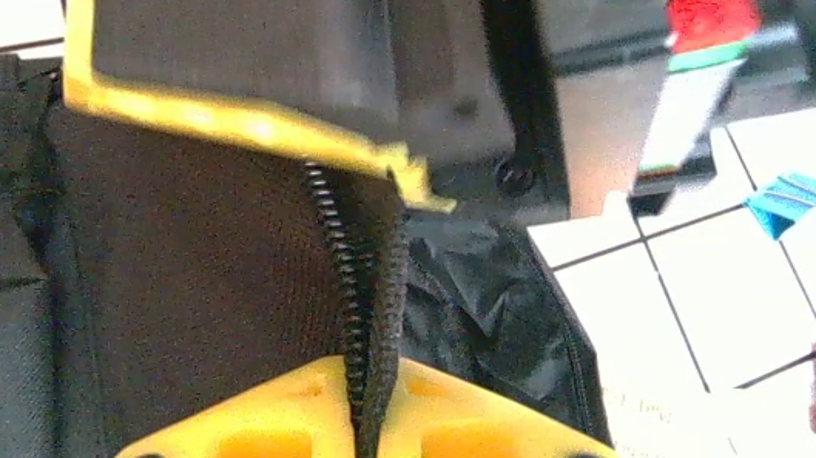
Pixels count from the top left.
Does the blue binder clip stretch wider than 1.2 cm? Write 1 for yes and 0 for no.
1
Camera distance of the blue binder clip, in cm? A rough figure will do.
Looks like 39 cm.
